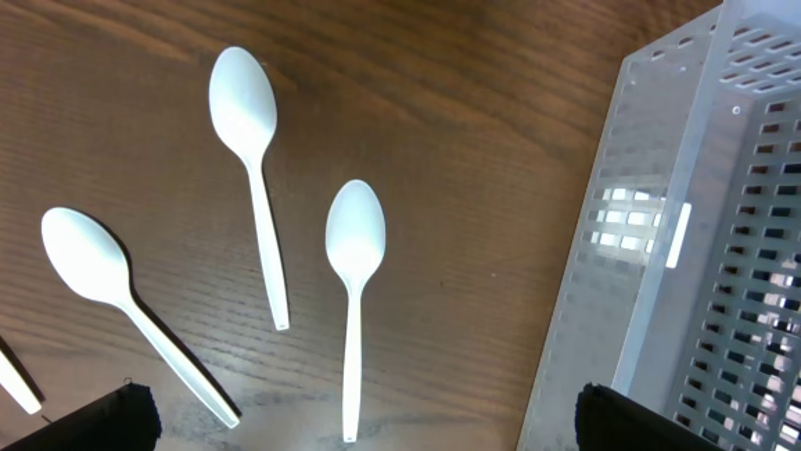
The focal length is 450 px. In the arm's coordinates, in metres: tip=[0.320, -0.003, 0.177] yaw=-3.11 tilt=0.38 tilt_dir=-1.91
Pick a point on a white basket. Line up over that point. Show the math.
White basket: at (679, 333)
Spot straight below the gripper: (315, 273)
Error right in the picture ≈ 0.257 m
Error up in the picture ≈ -0.046 m
Picture right, in the arm's axes = (cos(yaw), sin(yaw)) = (cos(-3.11), sin(-3.11)) = (-1.000, -0.032)
Picture up, in the arm's axes = (-sin(yaw), cos(yaw)) = (0.032, -1.000)
Move = error right * picture right + error up * picture up = 0.257 * (-1.000, -0.032) + (-0.046) * (0.032, -1.000) = (-0.258, 0.038) m
New position = tip + move = (0.320, -0.003) + (-0.258, 0.038) = (0.062, 0.035) m
Length of the move = sqrt((-0.258)^2 + 0.038^2) = 0.261 m
Already lined up (within 0.02 m)? 0.261 >= 0.02, so no
